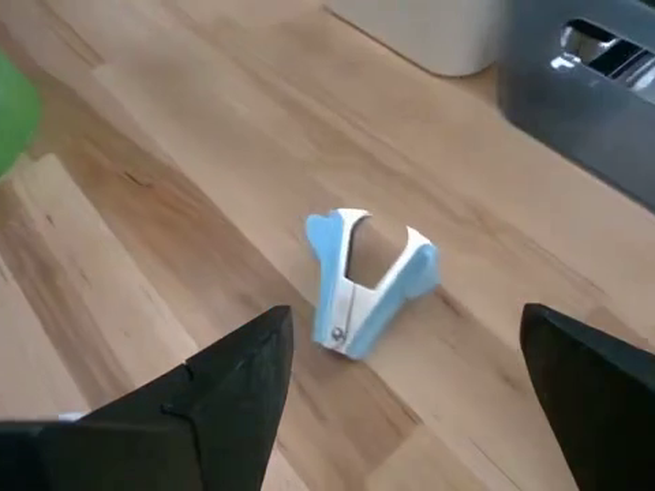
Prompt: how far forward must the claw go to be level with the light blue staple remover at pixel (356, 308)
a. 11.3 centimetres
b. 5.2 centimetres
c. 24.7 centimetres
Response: b

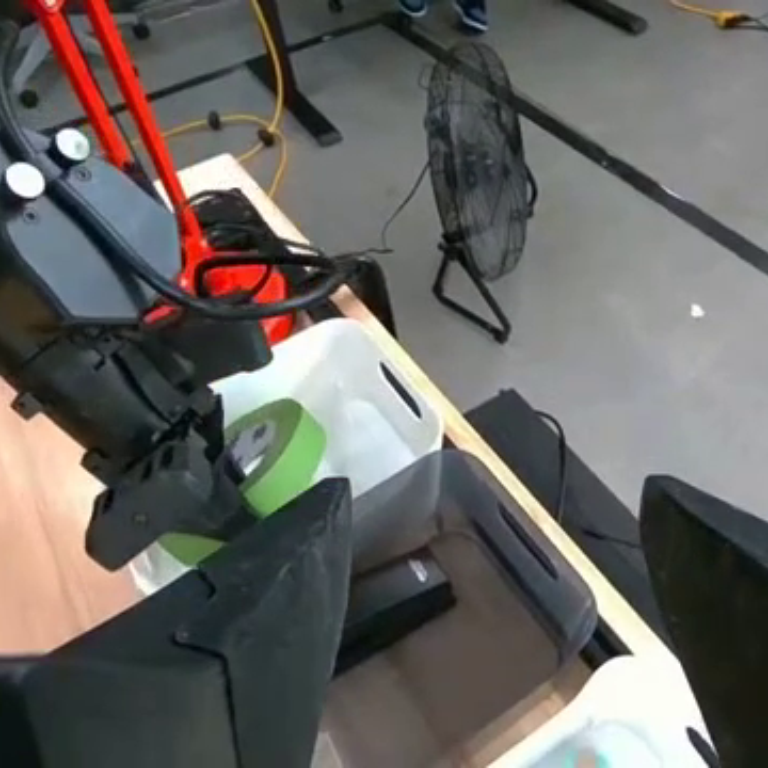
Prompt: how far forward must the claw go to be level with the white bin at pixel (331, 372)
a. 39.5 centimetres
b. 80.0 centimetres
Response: a

